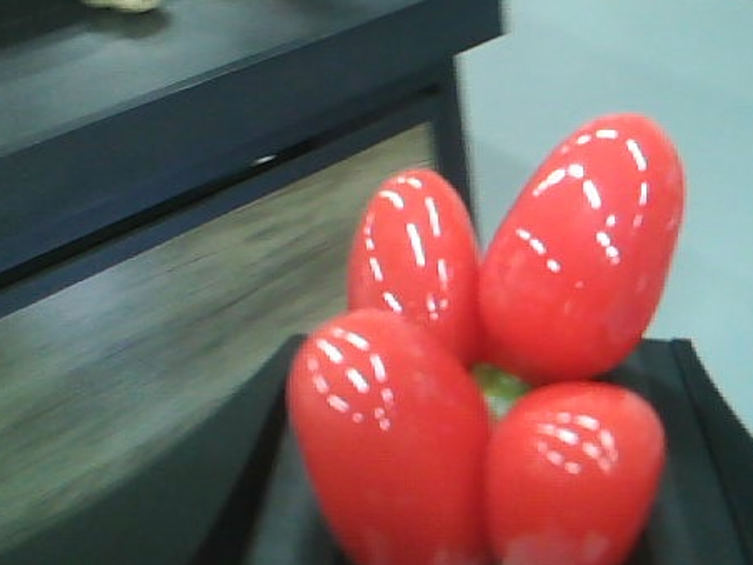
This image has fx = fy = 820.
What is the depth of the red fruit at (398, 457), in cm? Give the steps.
Actual size: about 1.9 cm
Opposite edges: (313, 487), (488, 427)
Size in pixels = sqrt((488 - 313)^2 + (487 - 427)^2) = 185 px
Depth = focal length * actual size / size in pixels = 820 * 1.9 / 185 = 8.4 cm
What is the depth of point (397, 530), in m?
0.082
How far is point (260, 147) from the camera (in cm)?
105.0
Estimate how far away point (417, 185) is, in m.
0.123
